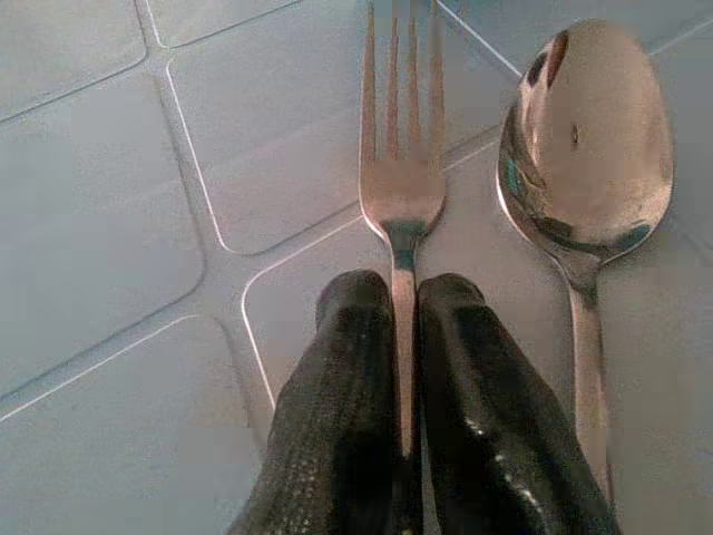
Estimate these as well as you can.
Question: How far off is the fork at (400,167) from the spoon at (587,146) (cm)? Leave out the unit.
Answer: 4.5

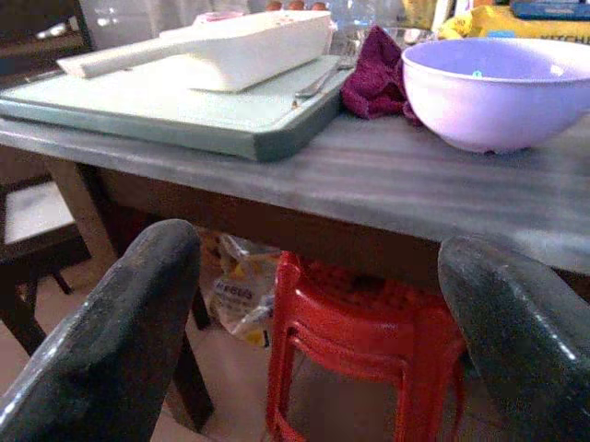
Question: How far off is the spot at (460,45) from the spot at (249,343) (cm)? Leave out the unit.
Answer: 85.2

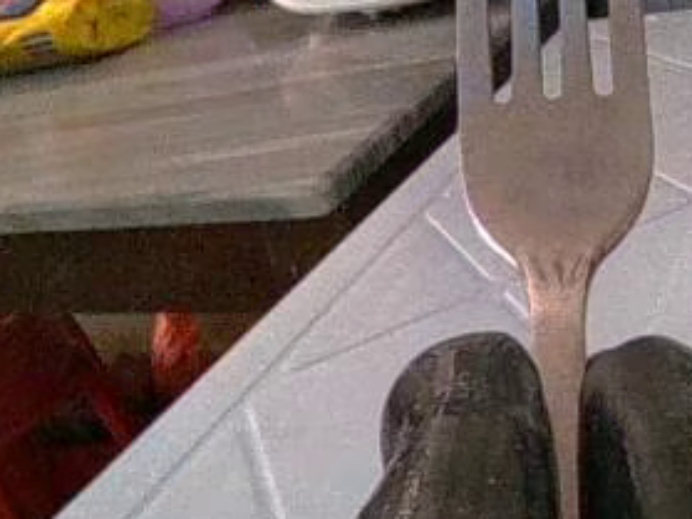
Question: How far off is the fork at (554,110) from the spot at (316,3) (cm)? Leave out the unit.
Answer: 81.1

